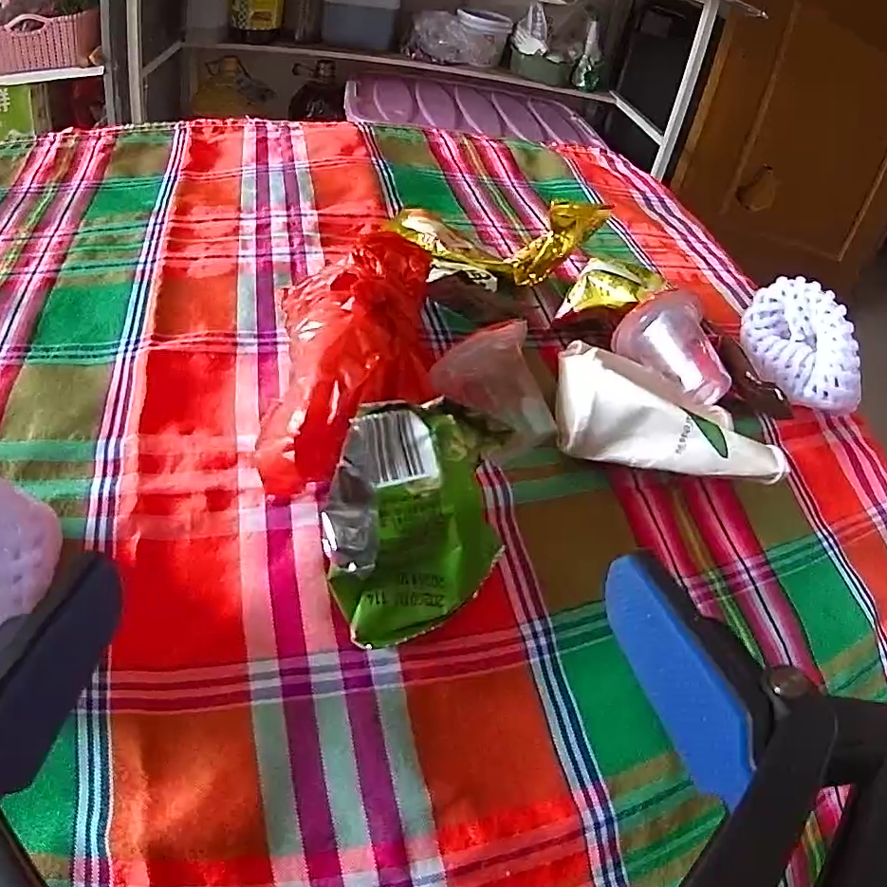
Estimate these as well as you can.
Input: Give your best guess for how wide the green snack wrapper at (409,545) is. Roughly is fine.
Output: From the image, the width of the green snack wrapper at (409,545) is estimated at 2 in.
Input: Who's closer to the camera, the green snack wrapper at (409,545) or the gold wrapper at (609,284)?
Output: In this photo, of the green snack wrapper at (409,545) and the gold wrapper at (609,284), the one closer to the camera is the green snack wrapper.
